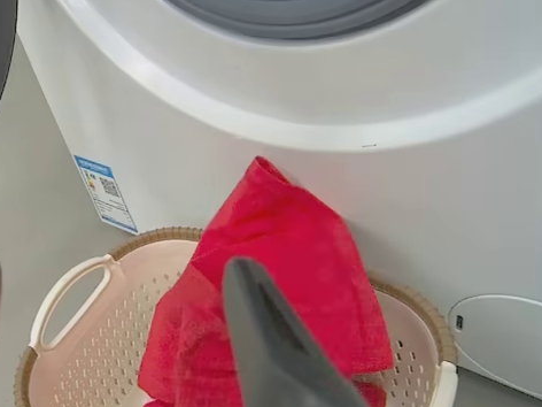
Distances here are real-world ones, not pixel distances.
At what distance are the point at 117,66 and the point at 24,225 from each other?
0.383 meters

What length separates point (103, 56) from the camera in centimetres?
47.3

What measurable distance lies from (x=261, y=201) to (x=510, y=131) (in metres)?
0.174

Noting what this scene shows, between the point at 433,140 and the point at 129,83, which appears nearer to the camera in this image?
the point at 433,140

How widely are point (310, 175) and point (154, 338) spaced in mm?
172

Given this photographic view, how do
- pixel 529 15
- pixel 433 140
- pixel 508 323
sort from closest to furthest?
1. pixel 529 15
2. pixel 433 140
3. pixel 508 323

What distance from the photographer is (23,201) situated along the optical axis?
792mm

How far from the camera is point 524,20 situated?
0.319 metres

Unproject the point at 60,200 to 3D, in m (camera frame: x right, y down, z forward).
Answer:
(-0.300, -0.002, 0.782)

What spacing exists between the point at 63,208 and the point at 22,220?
0.067 m

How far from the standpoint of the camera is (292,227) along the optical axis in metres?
0.451

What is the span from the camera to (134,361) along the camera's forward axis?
50.9 cm

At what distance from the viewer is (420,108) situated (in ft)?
1.252

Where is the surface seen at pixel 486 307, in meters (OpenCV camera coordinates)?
(0.139, 0.069, 0.442)

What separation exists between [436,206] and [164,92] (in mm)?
219

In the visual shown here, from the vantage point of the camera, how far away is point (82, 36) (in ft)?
1.548

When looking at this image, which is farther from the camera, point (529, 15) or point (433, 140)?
point (433, 140)

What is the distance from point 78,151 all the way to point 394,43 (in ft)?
1.254

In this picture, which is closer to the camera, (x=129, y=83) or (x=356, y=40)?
(x=356, y=40)

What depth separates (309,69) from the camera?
1.325 feet

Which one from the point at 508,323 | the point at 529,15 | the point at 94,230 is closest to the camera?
the point at 529,15

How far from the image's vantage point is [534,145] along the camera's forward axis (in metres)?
0.344

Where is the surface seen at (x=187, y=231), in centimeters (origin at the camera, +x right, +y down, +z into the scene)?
(-7.0, 2.5, 49.1)
